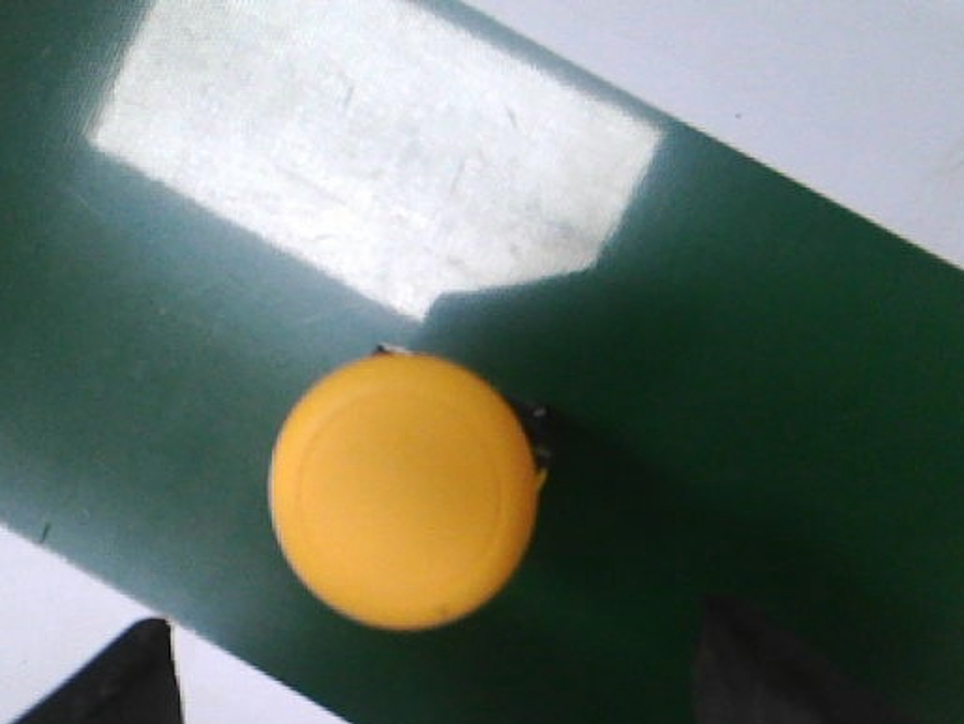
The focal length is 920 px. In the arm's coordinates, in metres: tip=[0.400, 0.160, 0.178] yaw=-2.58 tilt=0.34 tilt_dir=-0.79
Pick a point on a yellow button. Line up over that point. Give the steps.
Yellow button: at (404, 479)
Where the gripper would land: (480, 563)
Offset right in the picture ≈ -0.006 m
Offset up in the picture ≈ 0.026 m
Picture right, in the arm's axes = (cos(yaw), sin(yaw)) = (cos(-2.58), sin(-2.58)) = (-0.846, -0.533)
Picture up, in the arm's axes = (-sin(yaw), cos(yaw)) = (0.533, -0.846)
Move = offset right × picture right + offset up × picture up = -0.006 × (-0.846, -0.533) + 0.026 × (0.533, -0.846) = (0.019, -0.019) m
New position = tip + move = (0.400, 0.160) + (0.019, -0.019) = (0.419, 0.141) m
Distance to move = √(0.019² + (-0.019)²) = 0.027 m
Lined up already (within 0.02 m)? 0.027 ≥ 0.02, so no
